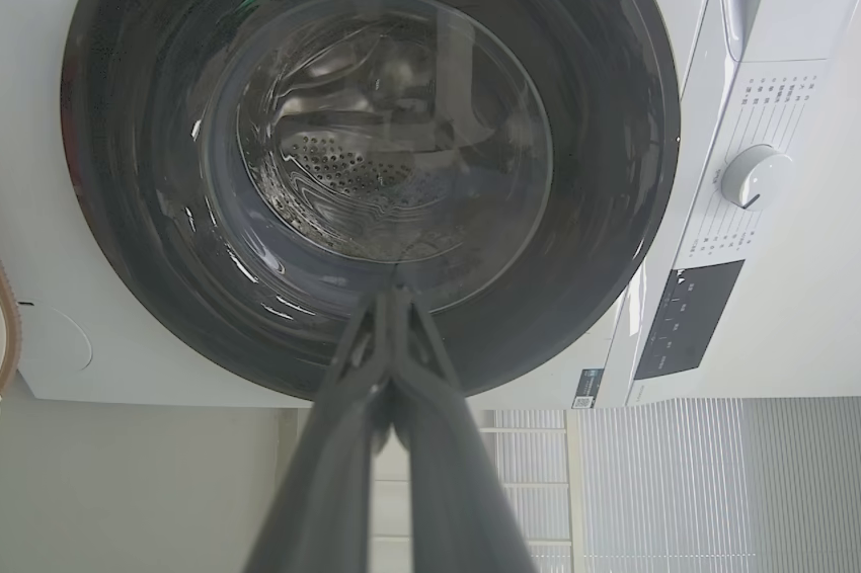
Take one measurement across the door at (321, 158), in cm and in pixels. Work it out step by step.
Physical size ≈ 49.4 cm
Opposite edges: (66, 158), (676, 158)
Apparent size = 676 − 66 = 610 px
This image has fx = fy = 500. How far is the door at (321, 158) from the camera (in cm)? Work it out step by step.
Depth = focal length × physical size ÷ apparent size = 500 × 49.4 ÷ 610 = 40.5 cm
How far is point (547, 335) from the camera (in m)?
0.484
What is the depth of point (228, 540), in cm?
130.0
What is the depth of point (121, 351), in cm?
56.6
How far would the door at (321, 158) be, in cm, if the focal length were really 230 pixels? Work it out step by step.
Depth = focal length × physical size ÷ apparent size = 230 × 49.4 ÷ 610 = 18.6 cm
